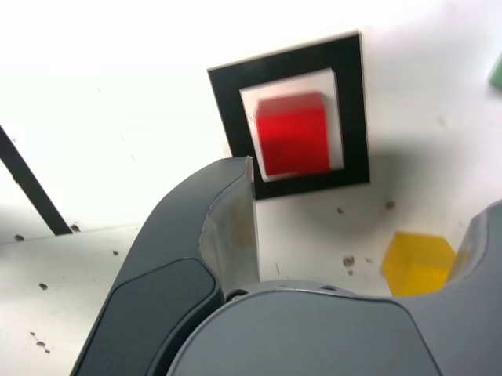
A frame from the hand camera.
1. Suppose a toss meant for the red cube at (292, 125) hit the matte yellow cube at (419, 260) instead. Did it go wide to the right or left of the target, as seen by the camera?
right
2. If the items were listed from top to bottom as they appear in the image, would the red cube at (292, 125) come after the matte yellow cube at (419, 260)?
no
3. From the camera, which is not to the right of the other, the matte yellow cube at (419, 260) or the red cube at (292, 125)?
the red cube
